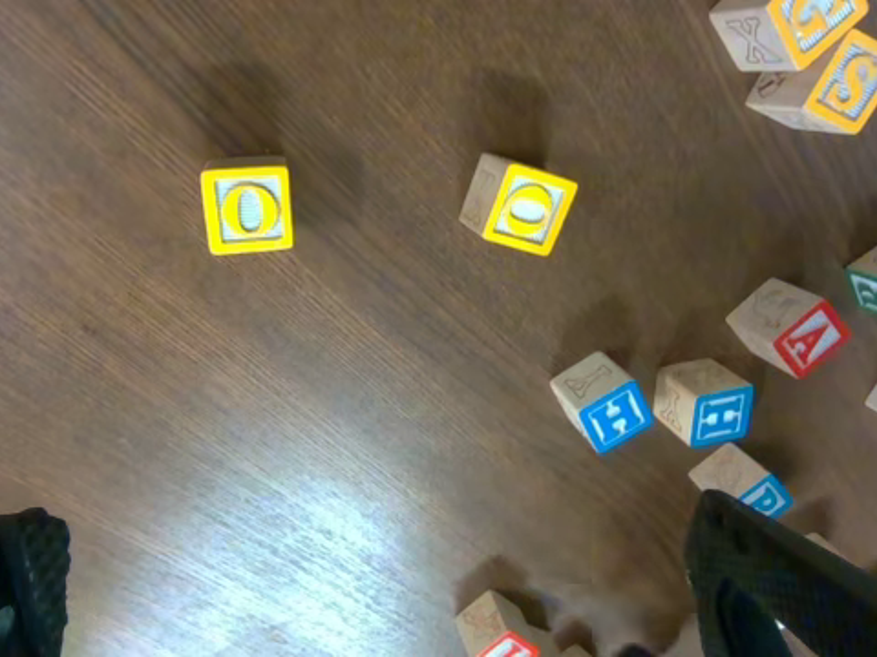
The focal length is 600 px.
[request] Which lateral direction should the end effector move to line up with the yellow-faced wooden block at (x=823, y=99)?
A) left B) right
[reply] B) right
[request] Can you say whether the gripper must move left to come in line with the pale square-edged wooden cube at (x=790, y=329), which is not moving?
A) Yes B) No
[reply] B) No
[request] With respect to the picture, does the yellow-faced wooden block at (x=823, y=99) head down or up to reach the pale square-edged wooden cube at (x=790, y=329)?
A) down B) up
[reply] A) down
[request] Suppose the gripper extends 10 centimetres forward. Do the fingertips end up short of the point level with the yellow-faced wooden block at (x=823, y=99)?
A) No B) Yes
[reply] B) Yes
